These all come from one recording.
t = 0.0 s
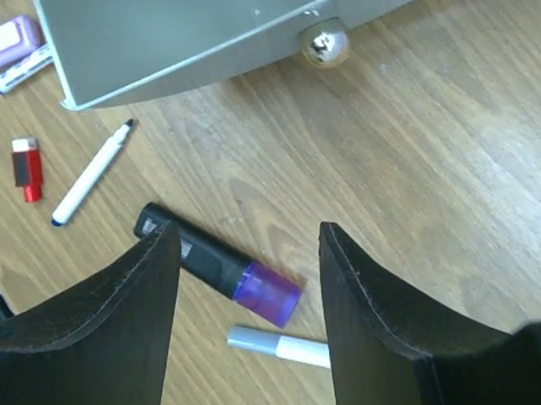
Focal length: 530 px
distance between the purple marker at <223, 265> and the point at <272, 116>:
89 mm
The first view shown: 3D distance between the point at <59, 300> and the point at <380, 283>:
58 mm
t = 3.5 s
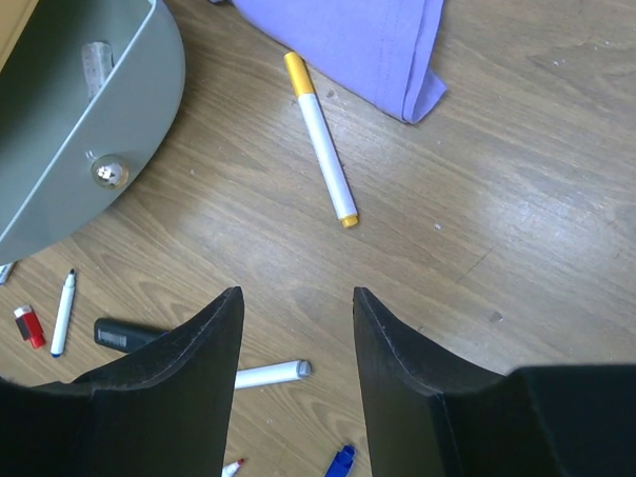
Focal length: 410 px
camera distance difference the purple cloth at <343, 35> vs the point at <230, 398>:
133 mm
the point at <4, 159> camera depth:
312 mm
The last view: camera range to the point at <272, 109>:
293 mm
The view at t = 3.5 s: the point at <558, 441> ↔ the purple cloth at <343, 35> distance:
267 mm
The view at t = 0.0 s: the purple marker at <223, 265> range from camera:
301 mm
